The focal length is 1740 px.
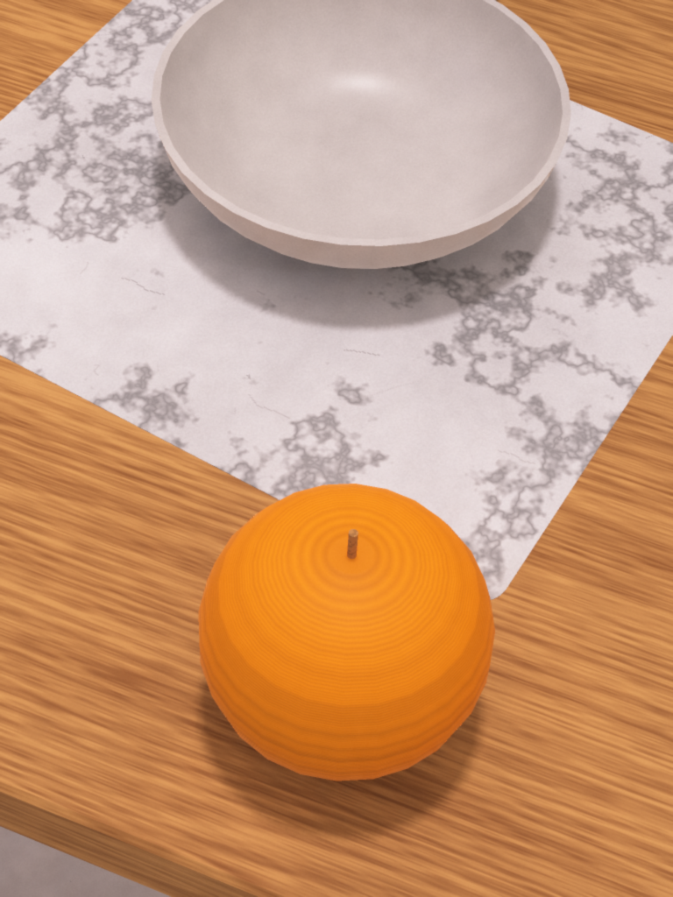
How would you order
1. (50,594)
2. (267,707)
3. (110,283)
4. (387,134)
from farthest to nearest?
(387,134) → (110,283) → (50,594) → (267,707)

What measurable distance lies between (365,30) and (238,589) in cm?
29.1

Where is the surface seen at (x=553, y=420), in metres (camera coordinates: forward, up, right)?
(0.584, 0.010, 0.073)

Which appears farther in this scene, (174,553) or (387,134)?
(387,134)

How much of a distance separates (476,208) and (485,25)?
0.253ft

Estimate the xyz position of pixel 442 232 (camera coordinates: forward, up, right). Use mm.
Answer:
(577, 72, 35)

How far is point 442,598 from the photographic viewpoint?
18.02 inches

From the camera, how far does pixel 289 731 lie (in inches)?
18.00

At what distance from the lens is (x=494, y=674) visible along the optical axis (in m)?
0.524

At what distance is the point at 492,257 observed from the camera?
629 millimetres

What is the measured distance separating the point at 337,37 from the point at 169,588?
0.247 metres

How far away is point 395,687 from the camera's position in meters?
0.450

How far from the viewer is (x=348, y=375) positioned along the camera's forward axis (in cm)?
59.3

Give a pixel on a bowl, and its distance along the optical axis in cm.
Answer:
(361,123), 66.3 cm

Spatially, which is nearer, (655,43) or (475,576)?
(475,576)

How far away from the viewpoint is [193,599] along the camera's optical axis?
0.537 meters

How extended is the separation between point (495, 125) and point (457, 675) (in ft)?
0.867

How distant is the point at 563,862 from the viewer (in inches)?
19.23
